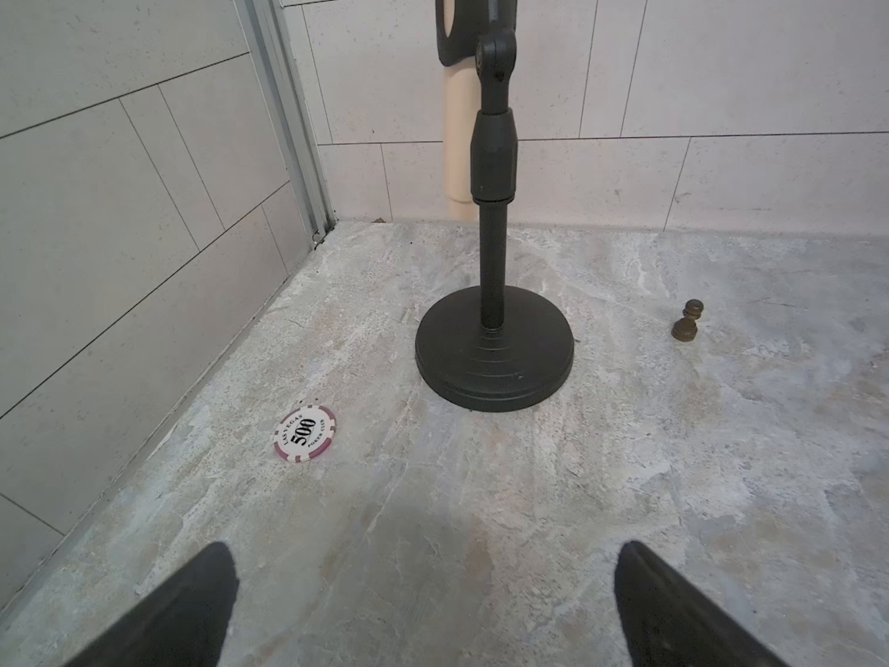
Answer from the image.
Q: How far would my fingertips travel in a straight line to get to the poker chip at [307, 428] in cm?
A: 18.2 cm
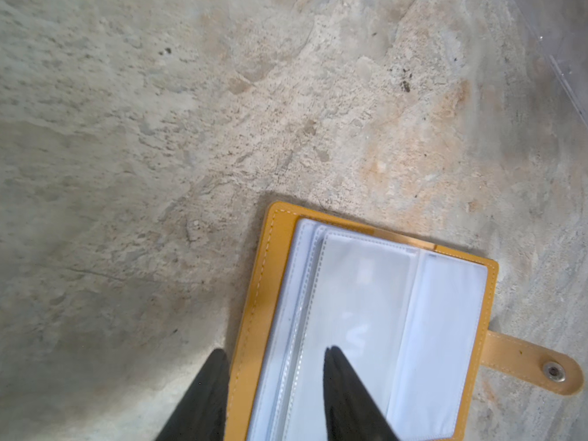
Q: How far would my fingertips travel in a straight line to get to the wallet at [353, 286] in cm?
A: 5.2 cm
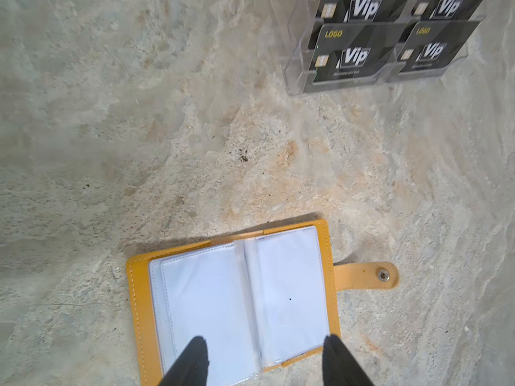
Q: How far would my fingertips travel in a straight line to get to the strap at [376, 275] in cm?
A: 15.4 cm
